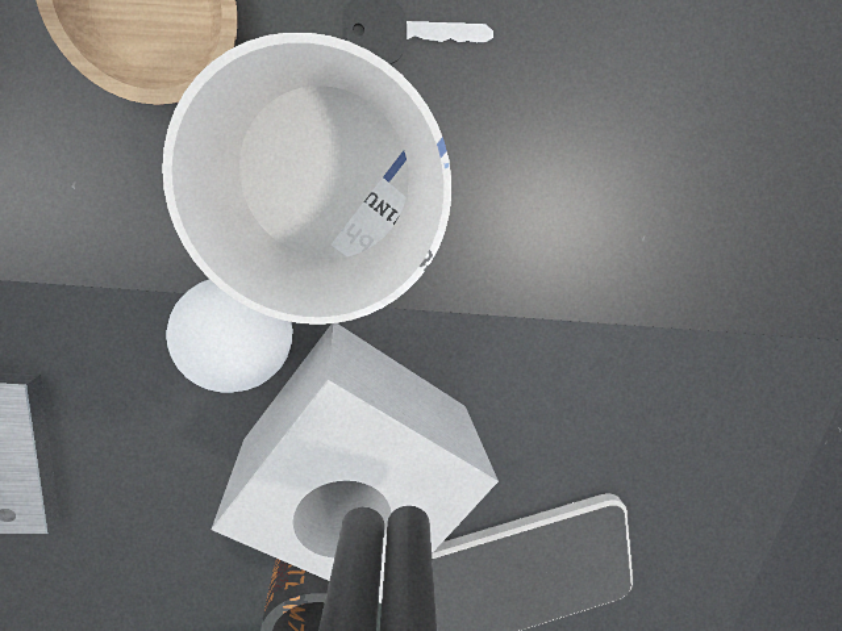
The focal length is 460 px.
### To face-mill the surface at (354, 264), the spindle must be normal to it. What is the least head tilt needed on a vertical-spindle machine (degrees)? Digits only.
87

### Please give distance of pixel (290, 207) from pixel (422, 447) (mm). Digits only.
102

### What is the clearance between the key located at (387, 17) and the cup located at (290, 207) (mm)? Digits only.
9

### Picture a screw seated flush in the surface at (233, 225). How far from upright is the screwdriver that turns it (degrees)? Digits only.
88

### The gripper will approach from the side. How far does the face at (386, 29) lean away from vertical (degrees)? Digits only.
90

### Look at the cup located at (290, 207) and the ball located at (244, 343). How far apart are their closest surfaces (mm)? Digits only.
10

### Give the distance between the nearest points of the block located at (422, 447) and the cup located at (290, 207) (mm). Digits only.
24

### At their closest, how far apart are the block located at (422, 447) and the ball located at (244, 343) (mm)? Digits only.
10

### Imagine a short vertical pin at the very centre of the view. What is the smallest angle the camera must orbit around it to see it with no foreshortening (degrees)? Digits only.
68

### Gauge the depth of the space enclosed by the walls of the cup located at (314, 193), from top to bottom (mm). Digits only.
64

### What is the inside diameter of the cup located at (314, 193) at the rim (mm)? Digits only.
66

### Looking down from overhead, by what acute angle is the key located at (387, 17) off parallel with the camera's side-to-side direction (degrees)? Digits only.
0

